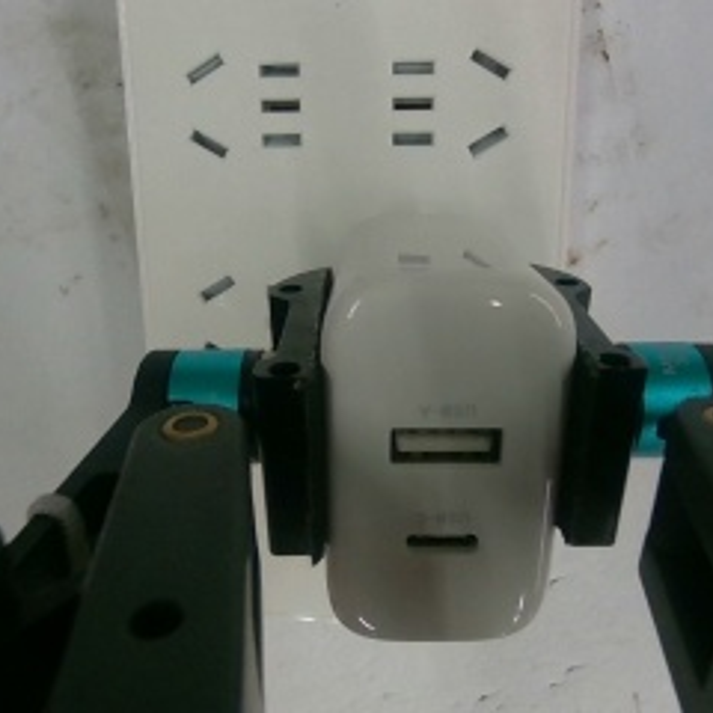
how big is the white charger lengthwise 6.4 cm.
